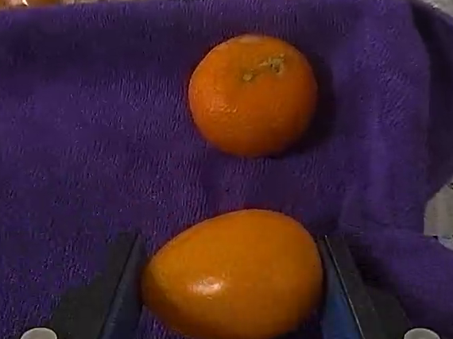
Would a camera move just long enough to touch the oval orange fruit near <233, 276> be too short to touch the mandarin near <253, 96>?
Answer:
yes
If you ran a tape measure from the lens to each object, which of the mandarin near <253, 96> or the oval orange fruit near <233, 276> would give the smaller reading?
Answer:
the oval orange fruit
